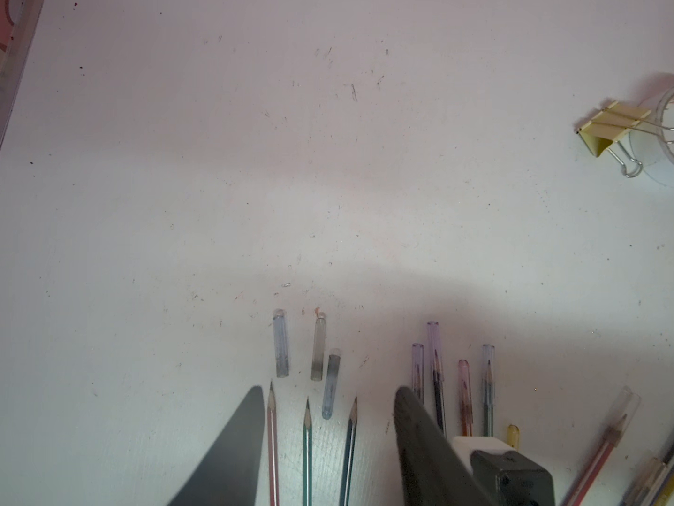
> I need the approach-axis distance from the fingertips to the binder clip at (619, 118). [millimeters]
approximately 251 mm
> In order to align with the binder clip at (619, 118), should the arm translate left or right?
right
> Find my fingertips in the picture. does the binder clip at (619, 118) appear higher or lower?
higher
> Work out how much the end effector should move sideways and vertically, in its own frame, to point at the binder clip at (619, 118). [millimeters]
279 mm to the right / 40 mm up
